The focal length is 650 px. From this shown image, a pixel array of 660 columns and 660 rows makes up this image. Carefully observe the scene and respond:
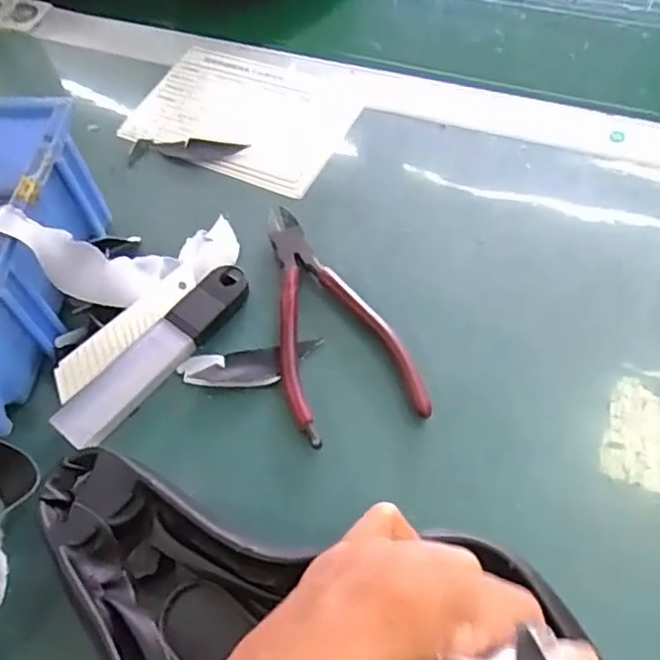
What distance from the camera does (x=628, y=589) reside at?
0.287 metres

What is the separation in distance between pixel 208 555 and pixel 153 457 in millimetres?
86

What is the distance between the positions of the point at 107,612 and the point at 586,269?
0.973ft

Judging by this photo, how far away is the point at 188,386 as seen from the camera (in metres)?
0.348

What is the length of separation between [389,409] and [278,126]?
0.749 ft

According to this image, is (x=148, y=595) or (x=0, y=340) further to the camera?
(x=0, y=340)

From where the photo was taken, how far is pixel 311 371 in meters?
0.349

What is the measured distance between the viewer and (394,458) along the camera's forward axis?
1.059 feet

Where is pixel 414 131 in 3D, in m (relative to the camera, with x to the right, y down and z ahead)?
(0.057, -0.135, 0.441)

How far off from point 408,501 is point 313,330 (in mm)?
105

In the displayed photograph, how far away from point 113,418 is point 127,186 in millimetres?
177

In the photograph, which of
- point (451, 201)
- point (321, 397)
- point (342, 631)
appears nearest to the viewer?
point (342, 631)

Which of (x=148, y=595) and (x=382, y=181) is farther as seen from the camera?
(x=382, y=181)

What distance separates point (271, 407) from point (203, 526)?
3.71 inches

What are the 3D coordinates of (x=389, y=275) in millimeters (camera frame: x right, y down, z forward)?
(35, -32, 376)

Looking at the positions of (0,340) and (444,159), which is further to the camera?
(444,159)

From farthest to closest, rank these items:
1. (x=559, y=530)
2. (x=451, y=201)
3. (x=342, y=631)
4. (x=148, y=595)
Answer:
(x=451, y=201) > (x=559, y=530) > (x=148, y=595) > (x=342, y=631)

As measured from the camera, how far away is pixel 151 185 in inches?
17.20

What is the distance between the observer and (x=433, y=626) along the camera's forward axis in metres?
0.160

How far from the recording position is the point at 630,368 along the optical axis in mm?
331

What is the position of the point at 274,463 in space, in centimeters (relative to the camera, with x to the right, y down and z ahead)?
(-2.8, 6.7, 32.5)

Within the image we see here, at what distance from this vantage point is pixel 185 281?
37.8 cm

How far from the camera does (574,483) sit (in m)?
0.310
